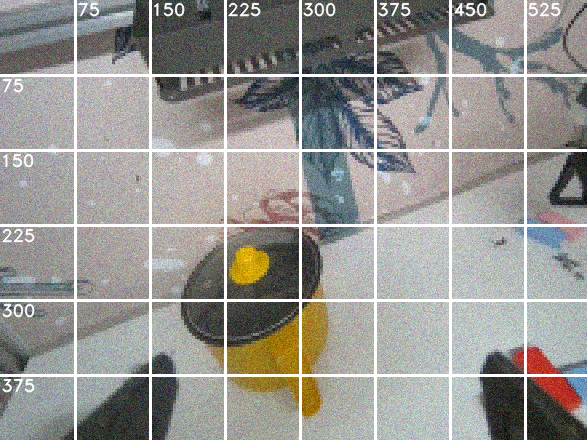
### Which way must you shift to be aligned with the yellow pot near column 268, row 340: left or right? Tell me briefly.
My answer: left.

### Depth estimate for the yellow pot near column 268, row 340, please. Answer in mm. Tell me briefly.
The yellow pot near column 268, row 340 sits about 320 mm away.

